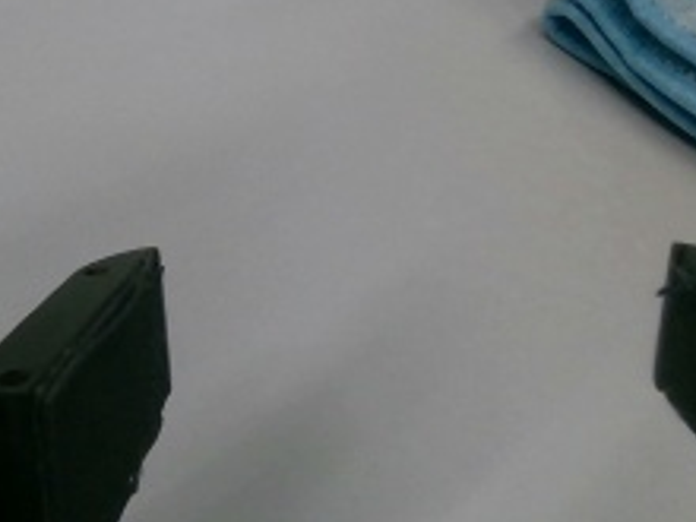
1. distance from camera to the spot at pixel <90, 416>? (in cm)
7.3 centimetres or so.
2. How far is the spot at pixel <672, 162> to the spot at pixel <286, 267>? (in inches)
Roughly 5.3 inches.
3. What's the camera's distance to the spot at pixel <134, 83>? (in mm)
It's 207 millimetres away.
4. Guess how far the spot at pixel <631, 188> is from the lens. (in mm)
Somewhere near 213 millimetres.
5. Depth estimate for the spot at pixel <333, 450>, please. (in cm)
It's 14.9 centimetres away.
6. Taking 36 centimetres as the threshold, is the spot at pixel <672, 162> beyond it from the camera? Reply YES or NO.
NO
